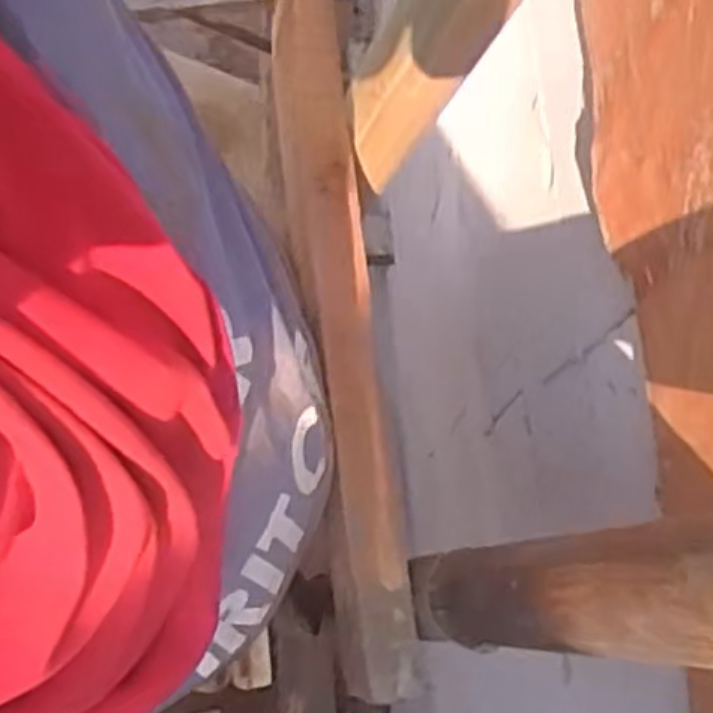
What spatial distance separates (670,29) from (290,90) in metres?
0.27

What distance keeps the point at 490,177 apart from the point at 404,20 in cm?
61.8

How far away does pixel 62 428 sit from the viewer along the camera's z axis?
0.850 feet

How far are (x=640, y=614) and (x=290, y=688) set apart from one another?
182.2cm

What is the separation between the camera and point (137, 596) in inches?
12.66

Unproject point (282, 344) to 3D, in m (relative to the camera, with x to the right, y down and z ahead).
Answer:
(-0.034, -0.006, 0.442)

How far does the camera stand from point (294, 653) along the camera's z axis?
2.05m

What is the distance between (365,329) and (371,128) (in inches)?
5.52

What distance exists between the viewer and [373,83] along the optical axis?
61.3 centimetres

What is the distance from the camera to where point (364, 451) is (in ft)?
2.05

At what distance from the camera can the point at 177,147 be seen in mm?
335

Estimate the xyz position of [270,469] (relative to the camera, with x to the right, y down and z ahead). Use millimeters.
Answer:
(-41, 53, 452)

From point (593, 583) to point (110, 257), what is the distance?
231 mm

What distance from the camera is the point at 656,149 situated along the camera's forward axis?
0.53 metres

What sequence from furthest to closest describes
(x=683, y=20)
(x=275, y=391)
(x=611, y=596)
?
(x=683, y=20), (x=275, y=391), (x=611, y=596)

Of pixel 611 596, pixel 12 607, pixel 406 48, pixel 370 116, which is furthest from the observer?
pixel 370 116

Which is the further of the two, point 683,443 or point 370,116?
point 370,116

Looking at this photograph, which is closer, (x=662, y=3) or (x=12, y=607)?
(x=12, y=607)

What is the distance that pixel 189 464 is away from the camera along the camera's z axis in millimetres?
347

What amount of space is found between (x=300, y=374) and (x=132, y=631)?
0.547 feet

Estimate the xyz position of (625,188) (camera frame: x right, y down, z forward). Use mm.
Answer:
(160, -100, 571)

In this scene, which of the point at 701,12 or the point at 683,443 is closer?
the point at 701,12

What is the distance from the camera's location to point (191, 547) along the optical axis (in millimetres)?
356
